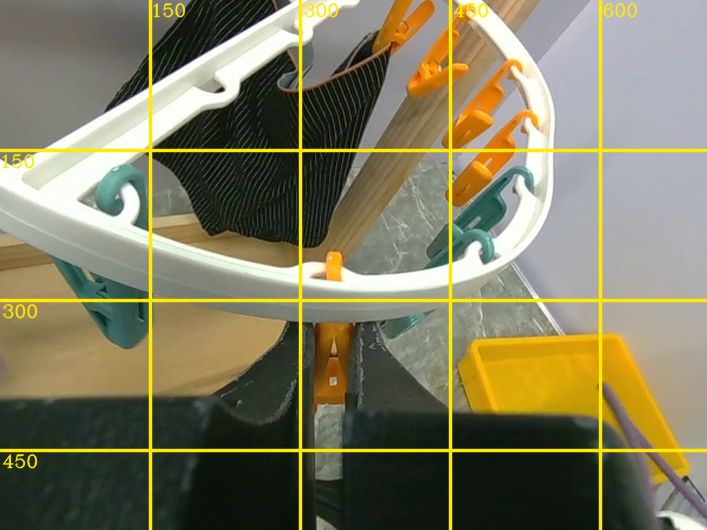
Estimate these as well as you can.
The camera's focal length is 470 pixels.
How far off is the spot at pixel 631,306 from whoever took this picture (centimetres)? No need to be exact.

Close to 82 cm.

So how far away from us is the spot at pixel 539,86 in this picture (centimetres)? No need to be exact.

Looks like 26 cm.

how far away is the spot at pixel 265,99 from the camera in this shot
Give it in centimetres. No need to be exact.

Depth: 39 cm.

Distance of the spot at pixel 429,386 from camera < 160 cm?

yes

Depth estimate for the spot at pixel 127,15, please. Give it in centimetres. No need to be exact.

44 cm or so.

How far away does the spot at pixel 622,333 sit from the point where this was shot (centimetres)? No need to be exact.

Estimated at 85 cm.

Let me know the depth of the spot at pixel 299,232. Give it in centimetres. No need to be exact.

The spot at pixel 299,232 sits about 54 cm away.

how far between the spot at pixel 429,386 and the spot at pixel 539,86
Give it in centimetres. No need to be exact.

That's roughly 51 cm.

